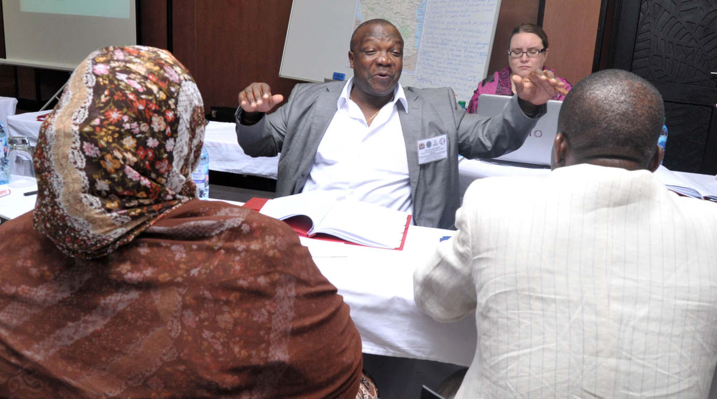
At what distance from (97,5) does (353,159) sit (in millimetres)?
4365

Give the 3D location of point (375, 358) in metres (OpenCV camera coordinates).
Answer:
(0.06, 0.53, 1.81)

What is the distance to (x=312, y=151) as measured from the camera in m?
2.17

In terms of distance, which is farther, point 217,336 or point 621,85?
point 621,85

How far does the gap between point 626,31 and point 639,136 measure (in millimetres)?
3814

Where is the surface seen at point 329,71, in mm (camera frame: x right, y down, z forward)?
(-252, -1115, 4695)

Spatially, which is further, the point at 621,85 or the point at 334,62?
the point at 334,62

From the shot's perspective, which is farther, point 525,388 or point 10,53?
point 10,53

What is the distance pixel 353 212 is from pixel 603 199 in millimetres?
856

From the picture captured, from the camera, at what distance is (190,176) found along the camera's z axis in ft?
3.03

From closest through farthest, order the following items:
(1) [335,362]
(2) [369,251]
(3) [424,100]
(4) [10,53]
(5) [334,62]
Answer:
(1) [335,362] < (2) [369,251] < (3) [424,100] < (5) [334,62] < (4) [10,53]

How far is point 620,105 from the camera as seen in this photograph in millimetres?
991

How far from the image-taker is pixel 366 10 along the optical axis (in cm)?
456

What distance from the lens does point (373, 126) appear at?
217cm

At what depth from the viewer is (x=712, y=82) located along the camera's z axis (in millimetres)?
4195

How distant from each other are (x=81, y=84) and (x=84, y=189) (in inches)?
5.9

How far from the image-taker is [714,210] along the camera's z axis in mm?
902

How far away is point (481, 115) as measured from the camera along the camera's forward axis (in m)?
2.34

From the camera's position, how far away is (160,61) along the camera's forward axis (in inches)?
32.3

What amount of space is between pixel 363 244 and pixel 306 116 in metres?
0.91

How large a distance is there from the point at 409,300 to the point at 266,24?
178 inches

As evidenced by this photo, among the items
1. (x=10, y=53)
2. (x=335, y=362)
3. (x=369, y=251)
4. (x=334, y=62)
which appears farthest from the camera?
(x=10, y=53)

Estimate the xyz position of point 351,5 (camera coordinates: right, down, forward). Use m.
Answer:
(-0.06, -1.65, 4.61)
